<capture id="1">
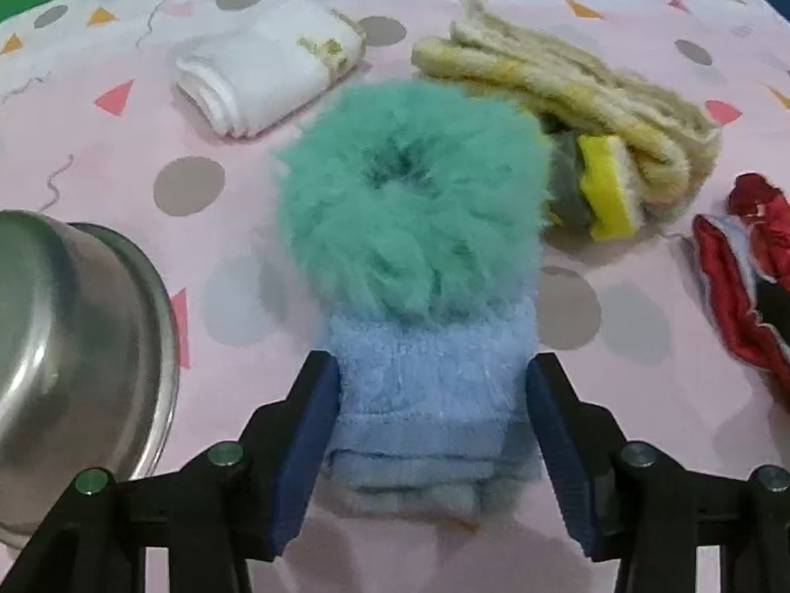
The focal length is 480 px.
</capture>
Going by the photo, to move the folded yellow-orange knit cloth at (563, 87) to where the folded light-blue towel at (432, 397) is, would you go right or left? Left
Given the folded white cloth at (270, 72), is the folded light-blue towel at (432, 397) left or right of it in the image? Right
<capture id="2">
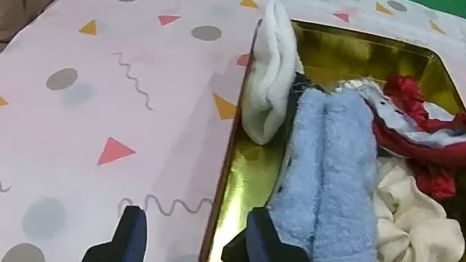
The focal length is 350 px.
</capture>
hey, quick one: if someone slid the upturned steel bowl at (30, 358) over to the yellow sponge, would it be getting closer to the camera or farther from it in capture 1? Farther
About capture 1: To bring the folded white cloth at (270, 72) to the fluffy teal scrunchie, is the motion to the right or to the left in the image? Right
